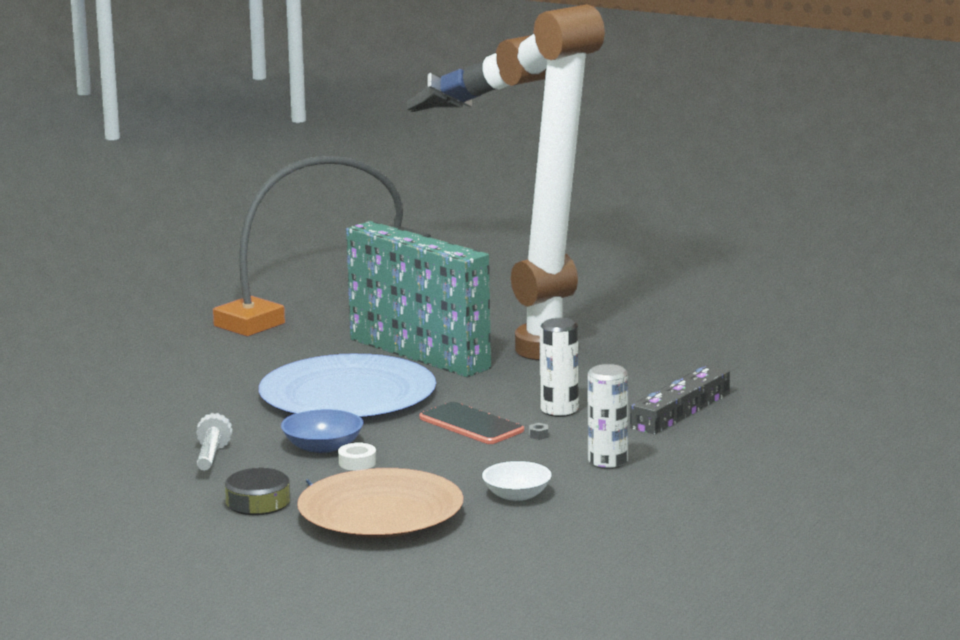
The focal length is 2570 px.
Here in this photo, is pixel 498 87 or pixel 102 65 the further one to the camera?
pixel 102 65

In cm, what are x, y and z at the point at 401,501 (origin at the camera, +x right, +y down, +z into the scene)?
(-10.3, 23.8, 337.2)

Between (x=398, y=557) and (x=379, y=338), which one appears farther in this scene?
(x=379, y=338)

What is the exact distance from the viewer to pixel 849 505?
3343 millimetres

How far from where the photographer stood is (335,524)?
3301mm

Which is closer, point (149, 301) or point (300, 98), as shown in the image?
point (149, 301)

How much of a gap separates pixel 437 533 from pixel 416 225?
1327 millimetres

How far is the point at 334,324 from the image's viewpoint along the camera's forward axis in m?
4.048

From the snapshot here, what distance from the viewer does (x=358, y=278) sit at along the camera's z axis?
12.888 ft

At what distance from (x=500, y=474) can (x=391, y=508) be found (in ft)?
0.534

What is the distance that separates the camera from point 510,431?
141.18 inches

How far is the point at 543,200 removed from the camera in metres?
3.791

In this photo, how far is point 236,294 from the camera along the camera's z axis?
13.766ft

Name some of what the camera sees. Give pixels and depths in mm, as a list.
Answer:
- bowl [322,429]: 3603 mm
- nut [538,431]: 3572 mm

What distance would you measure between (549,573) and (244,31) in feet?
10.058

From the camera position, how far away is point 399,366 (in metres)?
3.825

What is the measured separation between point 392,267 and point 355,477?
1.770 feet

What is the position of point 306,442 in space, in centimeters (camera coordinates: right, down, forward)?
(-23.7, 16.7, 351.4)
